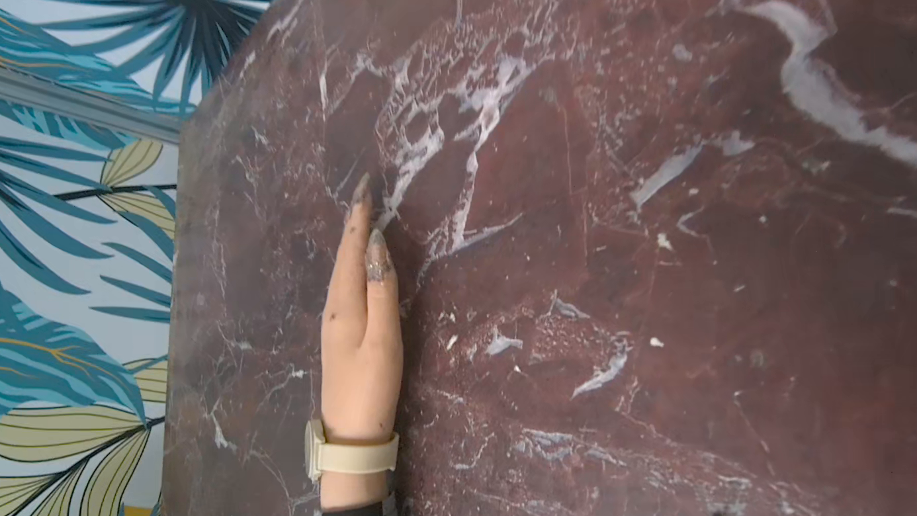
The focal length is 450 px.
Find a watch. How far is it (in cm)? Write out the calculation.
Position in the image: (362, 459)
Opposite edges: (305, 450), (397, 450)
Size in pixels = 397 - 305 = 92 px
Actual size ≈ 5.9 cm
Depth = focal length · actual size / size in pixels = 450 · 5.9 / 92 = 28.9 cm
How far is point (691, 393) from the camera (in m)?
0.18
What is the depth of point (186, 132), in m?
0.70
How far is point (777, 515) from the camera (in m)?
0.16
